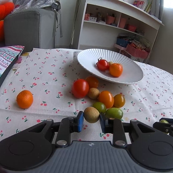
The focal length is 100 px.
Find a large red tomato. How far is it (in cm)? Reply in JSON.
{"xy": [80, 88], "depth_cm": 20.3}
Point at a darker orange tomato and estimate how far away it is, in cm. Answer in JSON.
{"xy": [92, 82], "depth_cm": 23.8}
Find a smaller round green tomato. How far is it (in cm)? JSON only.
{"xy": [99, 107], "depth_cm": 18.6}
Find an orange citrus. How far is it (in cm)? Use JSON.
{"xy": [115, 70], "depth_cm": 27.8}
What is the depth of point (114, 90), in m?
0.261
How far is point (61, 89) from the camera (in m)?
0.230
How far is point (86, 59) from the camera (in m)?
0.302
